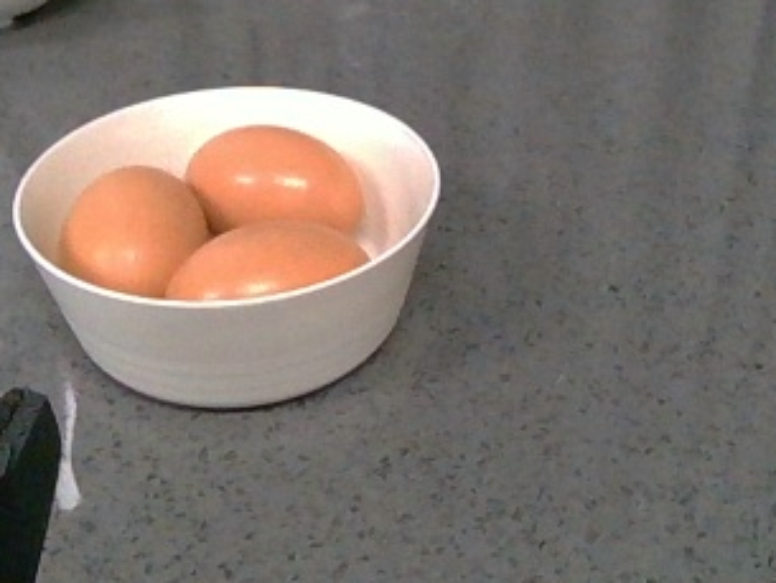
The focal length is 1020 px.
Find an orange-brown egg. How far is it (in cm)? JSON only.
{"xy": [255, 171], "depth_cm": 30.2}
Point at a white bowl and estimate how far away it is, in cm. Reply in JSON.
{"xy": [260, 350], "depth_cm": 24.8}
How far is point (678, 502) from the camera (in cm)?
24.2
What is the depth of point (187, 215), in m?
0.285
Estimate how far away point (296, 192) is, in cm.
30.0
